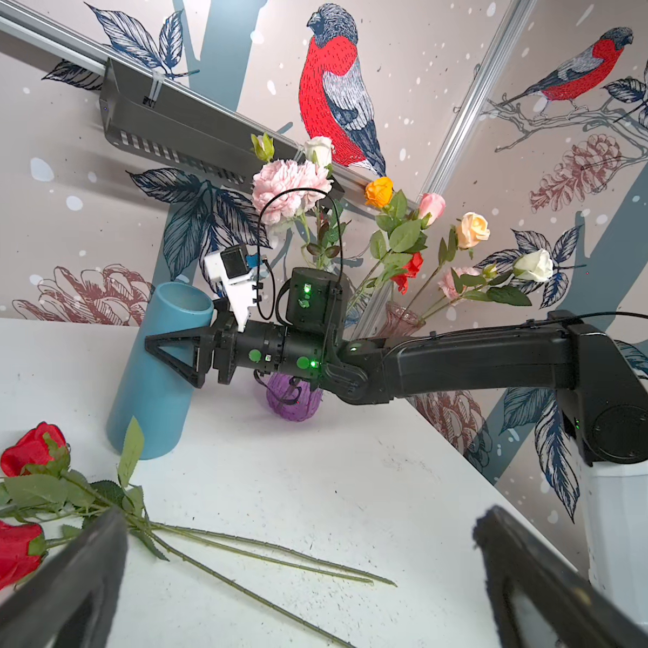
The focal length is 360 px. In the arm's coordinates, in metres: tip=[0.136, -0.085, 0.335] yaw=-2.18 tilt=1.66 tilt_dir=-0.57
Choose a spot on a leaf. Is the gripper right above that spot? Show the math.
Leaf: at (132, 439)
Spot straight below the gripper: below the image
Error right in the image ≈ -0.101 m
Error up in the image ≈ 0.274 m
Image right, in the arm's axes = (cos(yaw), sin(yaw)) = (cos(-2.18), sin(-2.18)) = (-0.572, -0.820)
Image up, in the arm's axes = (-sin(yaw), cos(yaw)) = (0.820, -0.572)
Move = error right × image right + error up × image up = -0.101 × (-0.572, -0.820) + 0.274 × (0.820, -0.572) = (0.282, -0.074) m
Goal = tip + move = (0.136, -0.085) + (0.282, -0.074) = (0.418, -0.159) m
Length of the move = √(0.282² + (-0.074)²) = 0.292 m
Lined up (within 0.02 m)? 0.292 ≥ 0.02, so no
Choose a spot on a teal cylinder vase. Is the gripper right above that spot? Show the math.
Teal cylinder vase: at (154, 395)
Spot straight below the gripper: below the image
Error right in the image ≈ -0.099 m
Error up in the image ≈ 0.314 m
Image right, in the arm's axes = (cos(yaw), sin(yaw)) = (cos(-2.18), sin(-2.18)) = (-0.572, -0.820)
Image up, in the arm's axes = (-sin(yaw), cos(yaw)) = (0.820, -0.572)
Move = error right × image right + error up × image up = -0.099 × (-0.572, -0.820) + 0.314 × (0.820, -0.572) = (0.314, -0.098) m
Goal = tip + move = (0.136, -0.085) + (0.314, -0.098) = (0.450, -0.183) m
Length of the move = √(0.314² + (-0.098)²) = 0.329 m
Lined up (within 0.02 m)? 0.329 ≥ 0.02, so no
